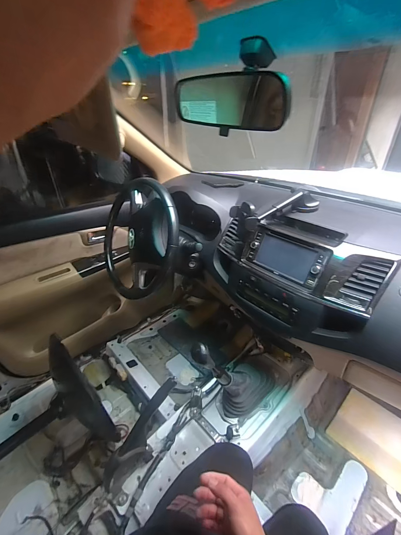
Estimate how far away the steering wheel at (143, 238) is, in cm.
85.8
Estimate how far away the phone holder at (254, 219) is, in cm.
69.3
